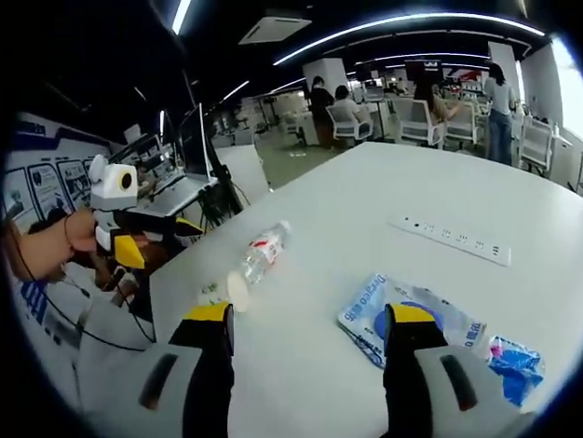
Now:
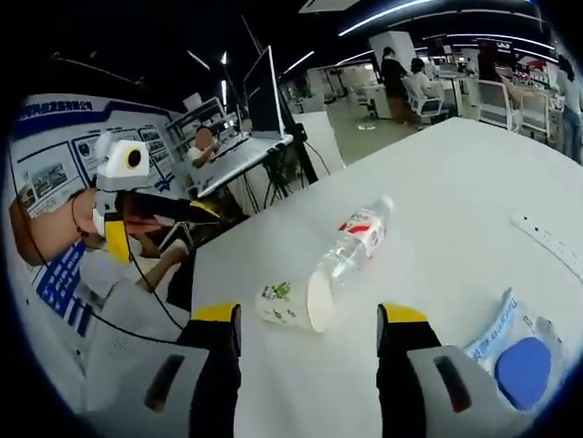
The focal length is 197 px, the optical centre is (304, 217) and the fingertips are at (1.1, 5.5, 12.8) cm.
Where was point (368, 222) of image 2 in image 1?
[266, 239]
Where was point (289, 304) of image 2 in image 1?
[218, 294]
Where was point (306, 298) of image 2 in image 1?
[227, 288]
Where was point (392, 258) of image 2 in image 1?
[288, 262]
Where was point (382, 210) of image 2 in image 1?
[279, 230]
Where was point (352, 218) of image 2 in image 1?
[257, 237]
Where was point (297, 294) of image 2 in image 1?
[221, 287]
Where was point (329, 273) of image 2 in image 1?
[243, 274]
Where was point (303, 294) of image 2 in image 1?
[225, 286]
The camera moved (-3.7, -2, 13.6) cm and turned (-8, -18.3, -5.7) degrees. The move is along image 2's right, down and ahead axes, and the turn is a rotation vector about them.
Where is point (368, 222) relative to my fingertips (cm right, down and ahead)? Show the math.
Same point in image 1: (266, 239)
Lens distortion: too large to triangulate
Depth ~ 26.3 cm
Right of the camera ~ 8.8 cm
Down from the camera ~ 0.7 cm
From the fingertips = (right, down, depth) - fingertips = (8.8, 0.7, 26.3) - (1.1, 5.5, 12.8) = (7.7, -4.8, 13.5) cm
Between the fingers? no
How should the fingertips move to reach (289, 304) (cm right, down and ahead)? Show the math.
Same point in image 1: (218, 294)
Lens distortion: too large to triangulate
Depth ~ 20.0 cm
Right of the camera ~ -1.7 cm
Down from the camera ~ 9.5 cm
From the fingertips = (right, down, depth) - fingertips = (-1.7, 9.5, 20.0) - (1.1, 5.5, 12.8) = (-2.8, 4.0, 7.2) cm
Between the fingers? no
